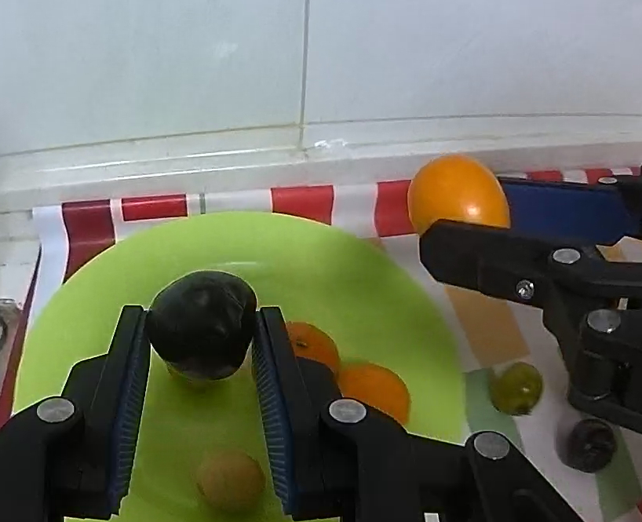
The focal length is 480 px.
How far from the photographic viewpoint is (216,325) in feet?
0.34

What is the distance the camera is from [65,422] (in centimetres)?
6.9

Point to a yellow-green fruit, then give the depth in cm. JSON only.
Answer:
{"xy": [229, 481], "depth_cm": 17.7}

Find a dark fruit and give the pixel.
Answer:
(589, 443)

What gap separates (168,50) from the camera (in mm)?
237

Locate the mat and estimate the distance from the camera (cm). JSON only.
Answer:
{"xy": [495, 331], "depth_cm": 27.8}

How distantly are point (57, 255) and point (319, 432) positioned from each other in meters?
0.26

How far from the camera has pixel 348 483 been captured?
71 mm

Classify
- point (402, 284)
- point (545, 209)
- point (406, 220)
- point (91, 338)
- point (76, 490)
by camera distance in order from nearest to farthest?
point (76, 490) < point (545, 209) < point (91, 338) < point (402, 284) < point (406, 220)

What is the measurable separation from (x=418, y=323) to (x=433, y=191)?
0.13m

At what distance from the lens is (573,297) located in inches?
3.75

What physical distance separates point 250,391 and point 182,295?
13.4 cm

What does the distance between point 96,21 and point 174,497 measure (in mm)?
240

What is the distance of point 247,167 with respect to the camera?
0.29 meters

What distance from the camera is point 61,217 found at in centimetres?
26.9

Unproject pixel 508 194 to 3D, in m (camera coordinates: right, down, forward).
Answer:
(0.063, -0.020, 0.152)

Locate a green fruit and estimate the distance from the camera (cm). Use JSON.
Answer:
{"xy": [517, 388], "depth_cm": 22.6}

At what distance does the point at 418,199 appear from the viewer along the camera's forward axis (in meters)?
0.14

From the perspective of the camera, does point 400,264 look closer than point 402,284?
No

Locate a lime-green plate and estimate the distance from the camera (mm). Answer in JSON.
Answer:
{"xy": [371, 294], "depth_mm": 269}

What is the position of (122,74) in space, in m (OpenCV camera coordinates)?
(-0.109, -0.105, 0.239)

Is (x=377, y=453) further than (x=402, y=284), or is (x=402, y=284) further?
(x=402, y=284)
